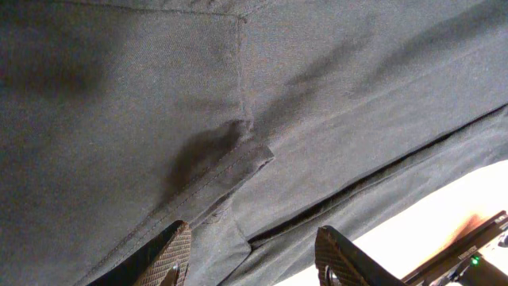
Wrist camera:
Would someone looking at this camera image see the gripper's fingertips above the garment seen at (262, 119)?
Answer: no
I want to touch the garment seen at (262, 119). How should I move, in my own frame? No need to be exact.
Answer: 0.01 meters to the right, 0.01 meters up, 0.08 meters forward
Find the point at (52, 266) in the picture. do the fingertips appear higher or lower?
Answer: higher
